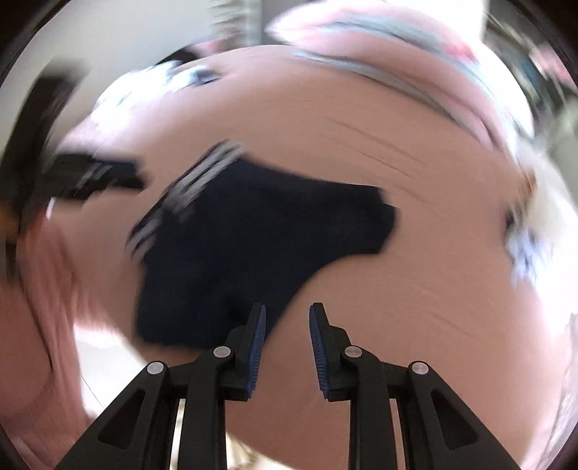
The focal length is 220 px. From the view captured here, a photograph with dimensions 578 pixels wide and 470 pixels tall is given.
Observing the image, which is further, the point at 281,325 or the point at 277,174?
the point at 277,174

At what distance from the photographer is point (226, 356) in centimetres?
7.4

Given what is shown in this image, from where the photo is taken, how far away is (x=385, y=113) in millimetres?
388

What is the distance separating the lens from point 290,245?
0.210 meters

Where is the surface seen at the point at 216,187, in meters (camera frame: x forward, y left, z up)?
(0.230, 0.079, 0.070)

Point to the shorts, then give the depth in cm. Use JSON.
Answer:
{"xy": [253, 235], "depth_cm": 21.3}

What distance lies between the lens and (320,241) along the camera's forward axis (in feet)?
0.699

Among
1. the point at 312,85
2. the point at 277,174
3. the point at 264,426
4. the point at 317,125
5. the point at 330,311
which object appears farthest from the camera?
the point at 312,85

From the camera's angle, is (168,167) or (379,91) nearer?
(168,167)

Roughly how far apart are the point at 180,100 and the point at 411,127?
1.781 ft

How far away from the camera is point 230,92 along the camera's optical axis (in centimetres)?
42.8

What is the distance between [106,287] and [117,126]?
1.568ft

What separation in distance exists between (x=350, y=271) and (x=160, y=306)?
6.77 inches

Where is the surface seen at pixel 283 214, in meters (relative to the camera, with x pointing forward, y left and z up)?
(0.227, 0.006, 0.037)

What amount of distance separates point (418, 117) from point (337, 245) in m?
0.452

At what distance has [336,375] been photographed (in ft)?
0.227

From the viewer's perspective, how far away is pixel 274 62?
61.5 cm

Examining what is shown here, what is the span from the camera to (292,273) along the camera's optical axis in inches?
7.72
